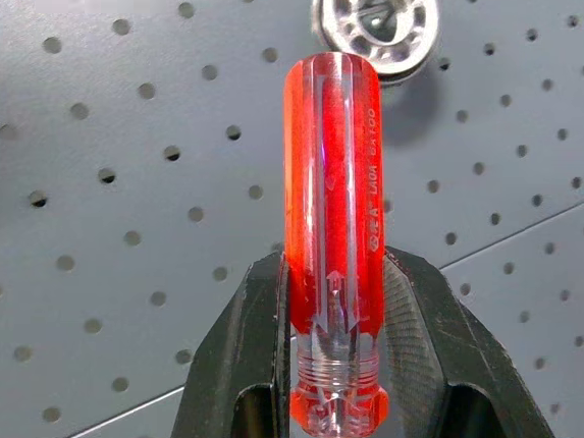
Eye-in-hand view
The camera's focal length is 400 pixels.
- closer: the pegboard at <123, 235> or the red-handled screwdriver at <333, 235>: The red-handled screwdriver
- lens-to-pixel <135, 207> distance: 15.4 cm
- closest to lens, pixel <213, 153> or pixel <226, 338>: Pixel <226, 338>
- depth at pixel <17, 259>: 14.6 cm
